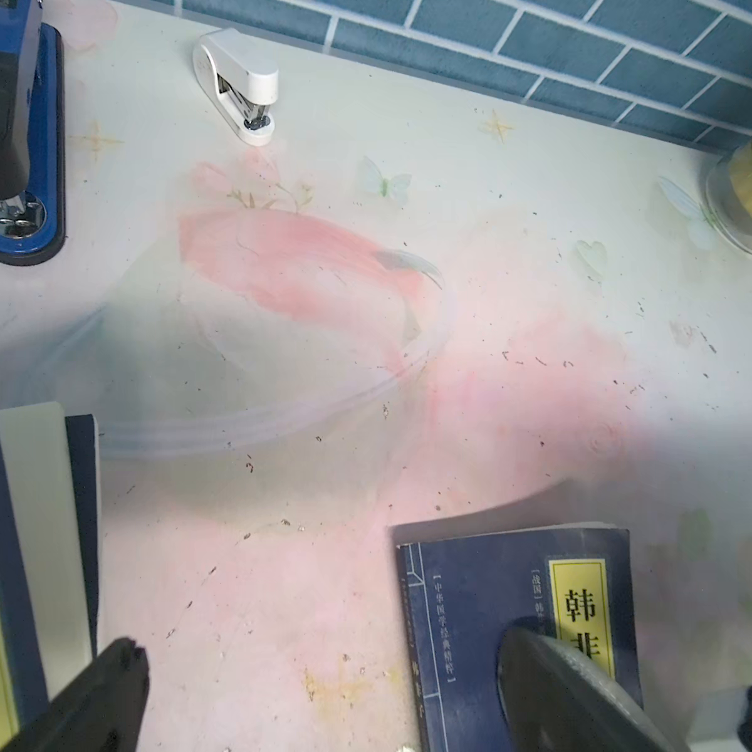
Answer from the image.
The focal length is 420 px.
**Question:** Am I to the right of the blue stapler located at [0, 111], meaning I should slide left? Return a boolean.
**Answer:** True

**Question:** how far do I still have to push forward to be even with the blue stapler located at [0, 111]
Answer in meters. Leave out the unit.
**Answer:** 0.151

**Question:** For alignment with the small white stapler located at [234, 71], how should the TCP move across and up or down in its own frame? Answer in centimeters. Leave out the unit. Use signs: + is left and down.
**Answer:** (+5.4, -14.0)

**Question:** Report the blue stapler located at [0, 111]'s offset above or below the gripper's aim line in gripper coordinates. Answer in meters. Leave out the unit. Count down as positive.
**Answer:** -0.111

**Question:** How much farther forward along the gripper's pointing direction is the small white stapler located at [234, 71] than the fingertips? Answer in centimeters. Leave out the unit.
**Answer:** 25.1

